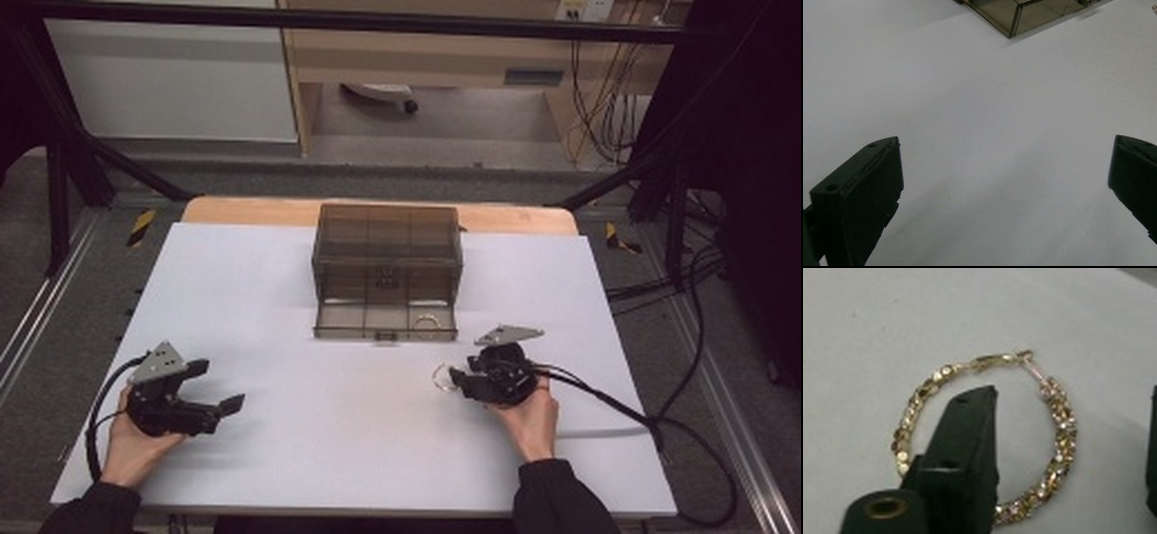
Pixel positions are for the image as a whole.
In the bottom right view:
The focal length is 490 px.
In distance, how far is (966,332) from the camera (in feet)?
0.441

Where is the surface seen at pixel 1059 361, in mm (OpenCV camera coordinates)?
(21, -10, 125)

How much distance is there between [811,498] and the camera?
122 millimetres

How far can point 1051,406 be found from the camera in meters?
0.120

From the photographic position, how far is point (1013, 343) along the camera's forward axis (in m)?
0.130

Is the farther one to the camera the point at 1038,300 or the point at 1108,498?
the point at 1038,300

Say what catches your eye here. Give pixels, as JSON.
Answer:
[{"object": "gold hoop earring", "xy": [1065, 440]}]

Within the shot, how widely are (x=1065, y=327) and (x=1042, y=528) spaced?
0.175 ft

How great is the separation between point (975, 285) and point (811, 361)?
1.98 inches

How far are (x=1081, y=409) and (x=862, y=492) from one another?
0.056 m

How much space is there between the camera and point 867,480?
0.398 ft

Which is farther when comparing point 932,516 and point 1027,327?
point 1027,327

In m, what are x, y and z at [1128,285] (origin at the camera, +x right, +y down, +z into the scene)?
(0.041, -0.032, 0.132)

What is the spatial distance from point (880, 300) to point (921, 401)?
3.6cm

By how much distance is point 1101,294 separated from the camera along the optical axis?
0.132 meters

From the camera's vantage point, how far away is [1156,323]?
125mm

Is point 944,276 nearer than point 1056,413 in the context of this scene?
No

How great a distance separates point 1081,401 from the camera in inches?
4.70
